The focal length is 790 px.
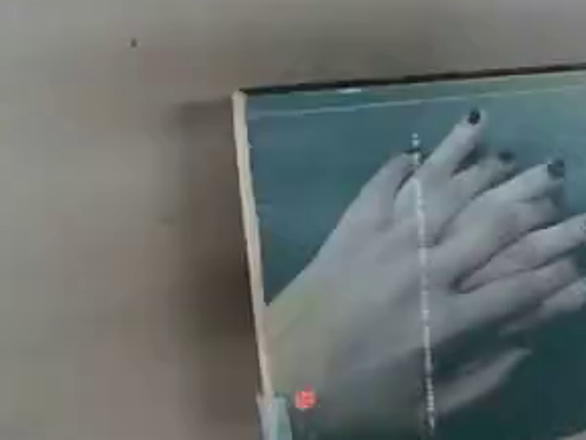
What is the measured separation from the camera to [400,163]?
300 millimetres

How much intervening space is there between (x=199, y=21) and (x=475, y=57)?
11.4 cm

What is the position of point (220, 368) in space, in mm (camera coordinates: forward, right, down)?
(327, -29, 61)

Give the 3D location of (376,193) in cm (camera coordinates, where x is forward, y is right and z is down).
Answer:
(29.9, 3.2, -1.0)

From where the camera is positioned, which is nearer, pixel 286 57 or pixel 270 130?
pixel 270 130

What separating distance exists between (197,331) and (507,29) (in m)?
0.180

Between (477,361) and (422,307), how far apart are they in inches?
1.49

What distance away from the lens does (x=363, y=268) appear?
302 millimetres

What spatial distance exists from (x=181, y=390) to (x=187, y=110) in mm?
112

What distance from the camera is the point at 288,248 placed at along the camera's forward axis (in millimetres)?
289

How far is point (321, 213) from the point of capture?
292 millimetres

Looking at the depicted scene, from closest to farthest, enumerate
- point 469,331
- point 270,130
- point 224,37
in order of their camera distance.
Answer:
point 270,130
point 224,37
point 469,331

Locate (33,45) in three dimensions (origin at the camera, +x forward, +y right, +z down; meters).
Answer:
(0.286, -0.087, -0.059)

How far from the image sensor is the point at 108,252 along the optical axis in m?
0.306

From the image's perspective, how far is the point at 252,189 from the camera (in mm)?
280

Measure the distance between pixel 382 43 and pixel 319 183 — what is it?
0.069 metres

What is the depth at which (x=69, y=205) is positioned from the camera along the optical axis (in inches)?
11.79

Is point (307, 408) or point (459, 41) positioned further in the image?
point (459, 41)

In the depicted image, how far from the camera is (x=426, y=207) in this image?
30.7cm

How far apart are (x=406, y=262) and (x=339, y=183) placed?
0.044m

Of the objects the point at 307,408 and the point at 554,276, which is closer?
the point at 307,408

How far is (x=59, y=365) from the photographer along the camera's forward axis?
0.310 metres

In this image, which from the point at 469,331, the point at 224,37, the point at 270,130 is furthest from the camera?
the point at 469,331
